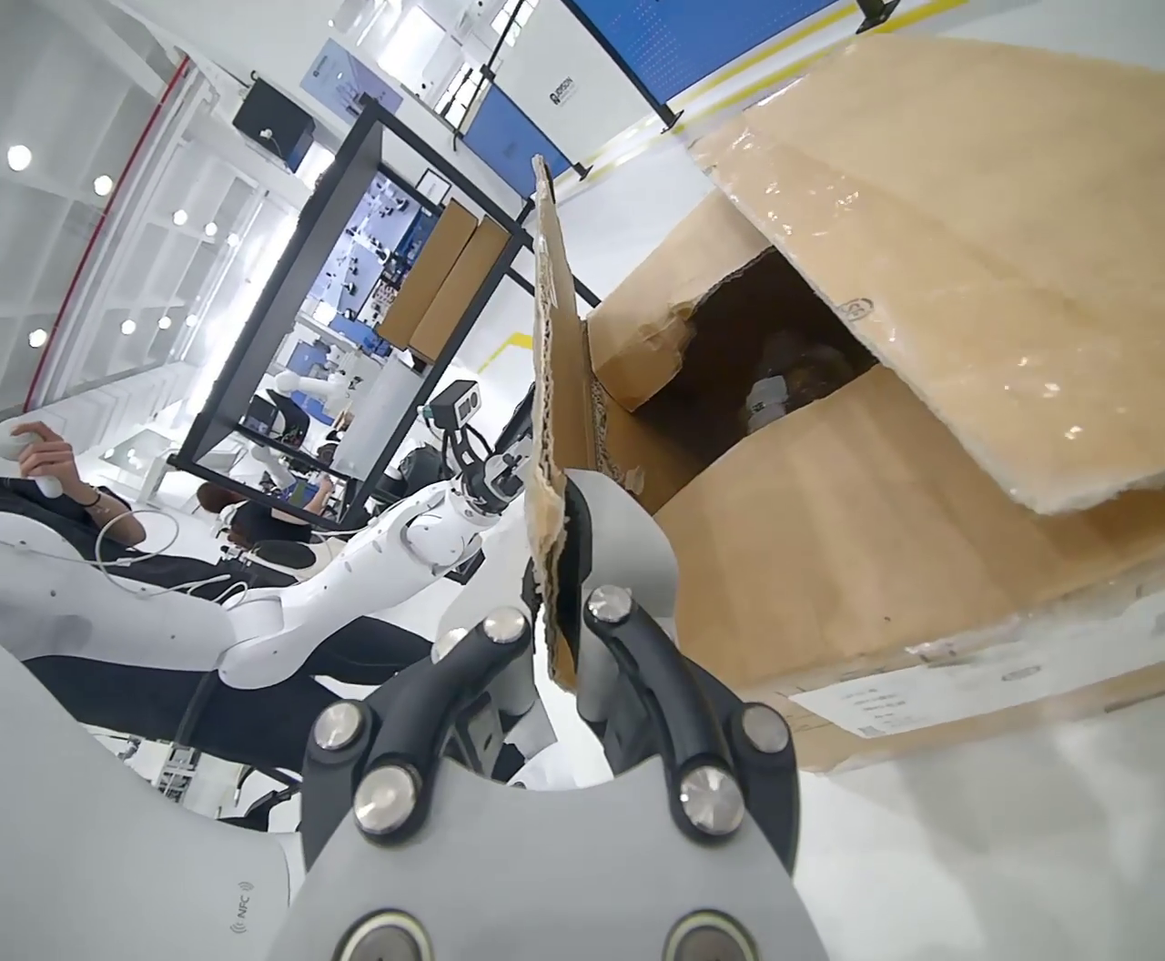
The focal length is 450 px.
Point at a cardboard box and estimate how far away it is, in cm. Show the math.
Pixel: (487, 241)
Edge pixels: (418, 353), (498, 225)
Span in the image = sqrt((498 - 418)**2 + (353 - 225)**2) = 151 px
Real span ~ 29.4 cm
Distance from the camera = focal length * real span / span in the image = 450 * 29.4 / 151 = 87.6 cm
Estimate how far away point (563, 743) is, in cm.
40.0
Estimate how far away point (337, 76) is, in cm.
294.5
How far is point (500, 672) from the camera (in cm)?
7.7
